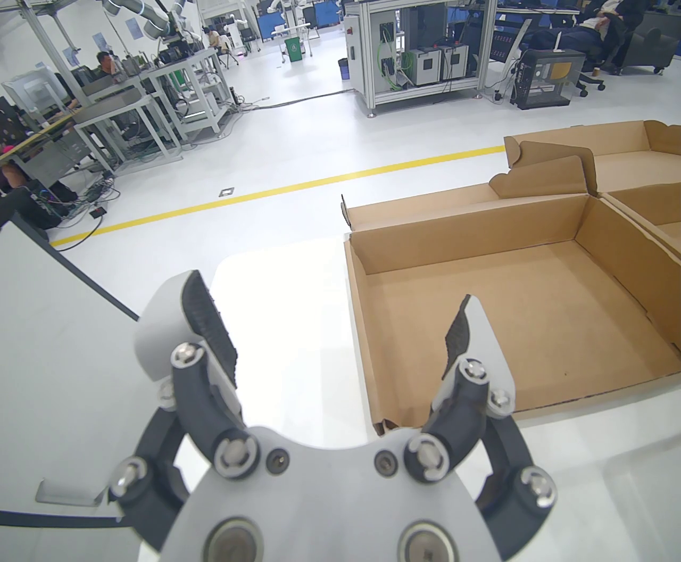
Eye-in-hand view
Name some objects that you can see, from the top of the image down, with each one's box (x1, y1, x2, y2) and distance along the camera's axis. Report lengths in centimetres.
1. black office chair: [240, 28, 261, 52], 552.8 cm
2. green trash bin: [285, 36, 302, 62], 495.2 cm
3. metal equipment rack: [139, 48, 230, 140], 336.9 cm
4. open cardboard box: [344, 156, 681, 434], 27.8 cm

